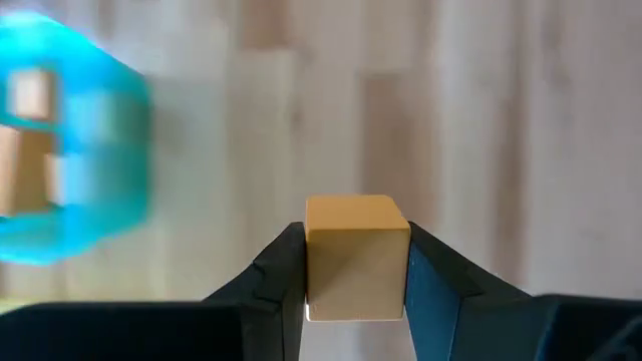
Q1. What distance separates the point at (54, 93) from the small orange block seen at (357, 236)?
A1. 24.1 centimetres

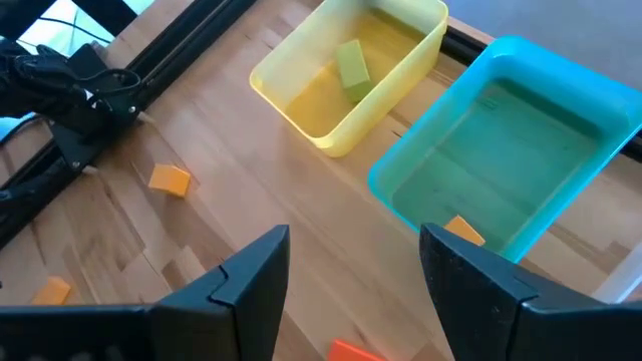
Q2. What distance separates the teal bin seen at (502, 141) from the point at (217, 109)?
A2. 35.2 centimetres

